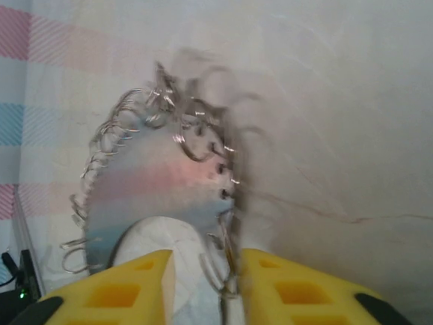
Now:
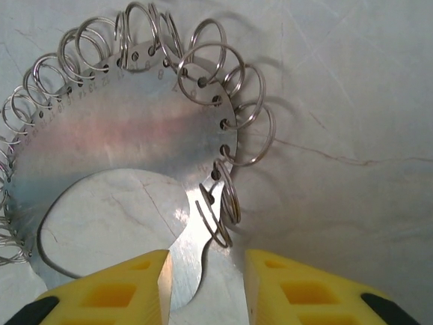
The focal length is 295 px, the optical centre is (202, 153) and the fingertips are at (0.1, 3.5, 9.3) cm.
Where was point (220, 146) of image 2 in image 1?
[223, 199]
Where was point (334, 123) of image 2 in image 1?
[322, 178]
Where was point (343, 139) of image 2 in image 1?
[332, 195]
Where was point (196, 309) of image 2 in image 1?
out of view
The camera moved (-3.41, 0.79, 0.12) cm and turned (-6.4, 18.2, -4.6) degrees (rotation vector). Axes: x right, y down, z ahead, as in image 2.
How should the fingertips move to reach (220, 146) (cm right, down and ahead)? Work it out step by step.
Match in image 1: (223, 199)
Lens distortion: small
Corrected for the turn = (223, 199) rotated by (6.4, -18.2, 4.6) degrees = (126, 164)
Disparity in x = 126 - 220 = -94 px
Pixels from centre = 126 - 202 = -76 px
Depth = (focal length * move right - pixels from centre * move ahead) / disparity = (295 * (-3.41) - (-76) * 0.12) / (-94) = (-1005.95 - (-9.12)) / (-94) = -996.83 / (-94) = 10.6 cm
Right of the camera = (x - centre x) * depth / focal length = (220 - 202) * 10.6 / 295 = 0.6 cm
Down from the camera = (y - centre y) * depth / focal length = (146 - 153) * 10.6 / 295 = -0.3 cm
From the fingertips = (right, down, depth) - fingertips = (0.6, -0.3, 10.6) - (0.1, 3.5, 9.3) = (0.5, -3.8, 1.3) cm
Between the fingers? no
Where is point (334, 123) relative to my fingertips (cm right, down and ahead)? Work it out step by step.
Match in image 1: (322, 178)
Lens distortion: small
Corrected for the turn = (322, 178) rotated by (6.4, -18.2, 4.6) degrees = (221, 149)
Disparity in x = 221 - 334 = -113 px
Pixels from centre = 221 - 202 = 19 px
Depth = (focal length * move right - pixels from centre * move ahead) / disparity = (295 * (-3.41) - 19 * 0.12) / (-113) = (-1005.95 - 2.28) / (-113) = -1008.23 / (-113) = 8.9 cm
Right of the camera = (x - centre x) * depth / focal length = (334 - 202) * 8.9 / 295 = 4.0 cm
Down from the camera = (y - centre y) * depth / focal length = (123 - 153) * 8.9 / 295 = -0.9 cm
From the fingertips = (right, down, depth) - fingertips = (4.0, -0.9, 8.9) - (0.1, 3.5, 9.3) = (3.9, -4.4, -0.4) cm
Between the fingers? no
